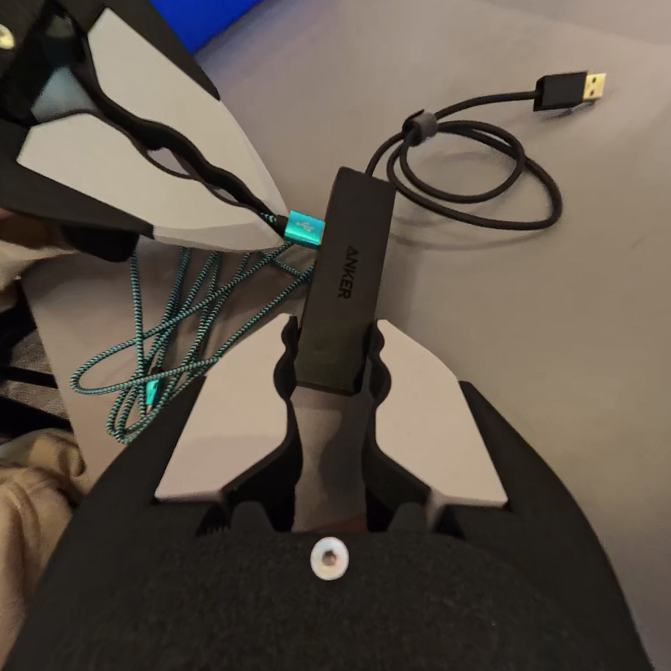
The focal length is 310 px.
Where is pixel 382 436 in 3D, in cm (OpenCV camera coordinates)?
(1.1, 2.5, 7.4)

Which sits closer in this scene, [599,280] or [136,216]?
[136,216]

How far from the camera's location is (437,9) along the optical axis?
0.847 ft

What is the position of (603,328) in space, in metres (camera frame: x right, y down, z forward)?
(0.123, -0.002, 0.142)

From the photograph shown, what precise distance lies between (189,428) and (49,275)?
10.52 inches

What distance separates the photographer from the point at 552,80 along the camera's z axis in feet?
0.590

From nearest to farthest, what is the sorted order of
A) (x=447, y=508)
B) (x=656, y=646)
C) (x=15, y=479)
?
(x=447, y=508), (x=656, y=646), (x=15, y=479)

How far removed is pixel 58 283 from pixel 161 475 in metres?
0.262

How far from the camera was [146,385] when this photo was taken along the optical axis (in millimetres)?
178

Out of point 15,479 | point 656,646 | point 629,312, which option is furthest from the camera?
point 15,479

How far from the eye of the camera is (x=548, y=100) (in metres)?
0.183

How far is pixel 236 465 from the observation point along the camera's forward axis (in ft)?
0.218

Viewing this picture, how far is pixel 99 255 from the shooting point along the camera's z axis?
0.138 meters

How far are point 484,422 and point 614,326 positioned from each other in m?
0.113

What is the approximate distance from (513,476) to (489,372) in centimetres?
9.0

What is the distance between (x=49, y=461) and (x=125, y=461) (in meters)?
0.328

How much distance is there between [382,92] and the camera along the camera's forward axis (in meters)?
0.237

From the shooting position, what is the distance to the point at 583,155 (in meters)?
0.178

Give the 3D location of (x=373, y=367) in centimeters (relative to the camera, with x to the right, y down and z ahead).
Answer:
(1.3, 1.1, 10.4)

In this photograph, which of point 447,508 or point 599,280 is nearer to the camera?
point 447,508

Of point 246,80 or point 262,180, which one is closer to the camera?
point 262,180

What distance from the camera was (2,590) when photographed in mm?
184
